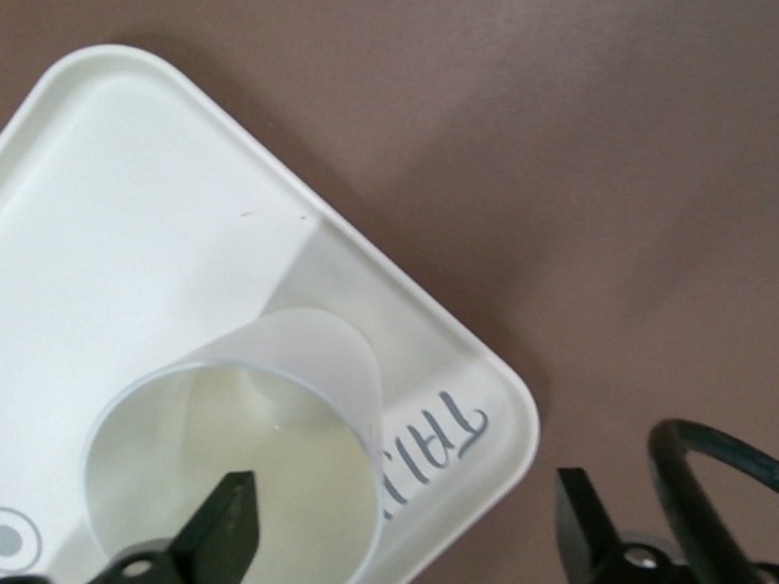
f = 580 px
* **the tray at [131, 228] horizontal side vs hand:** Left.
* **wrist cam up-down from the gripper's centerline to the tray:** Up 7.0 cm.
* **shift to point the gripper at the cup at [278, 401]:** Left 5.3 cm, up 0.2 cm.
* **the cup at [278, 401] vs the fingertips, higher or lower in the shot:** Higher.
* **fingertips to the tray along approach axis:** 5.9 cm.
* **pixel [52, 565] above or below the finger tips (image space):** Below.
